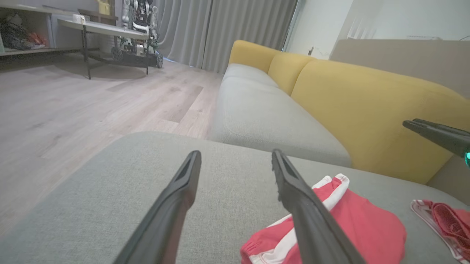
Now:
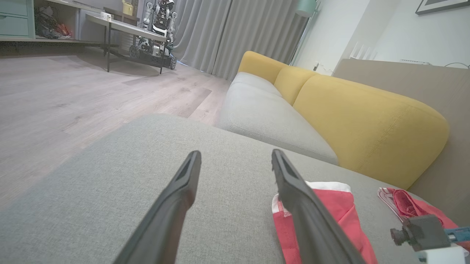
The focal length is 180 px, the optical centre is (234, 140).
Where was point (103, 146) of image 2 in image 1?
[57, 203]
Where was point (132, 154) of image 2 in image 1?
[95, 213]
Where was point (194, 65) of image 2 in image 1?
[182, 61]
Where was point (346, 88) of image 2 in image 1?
[351, 74]
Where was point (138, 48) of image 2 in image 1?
[120, 50]
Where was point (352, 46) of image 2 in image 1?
[348, 24]
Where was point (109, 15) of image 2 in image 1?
[83, 17]
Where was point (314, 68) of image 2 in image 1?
[309, 52]
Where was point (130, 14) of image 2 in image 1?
[107, 13]
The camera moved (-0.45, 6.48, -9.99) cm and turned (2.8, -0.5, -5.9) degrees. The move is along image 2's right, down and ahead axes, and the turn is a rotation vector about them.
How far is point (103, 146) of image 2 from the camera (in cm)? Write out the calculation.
In image 1: (57, 203)
Lens distortion: too large to triangulate
Depth: about 34.0 cm
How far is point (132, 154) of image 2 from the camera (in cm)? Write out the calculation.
In image 1: (95, 213)
Lens distortion: too large to triangulate
Depth: about 33.2 cm
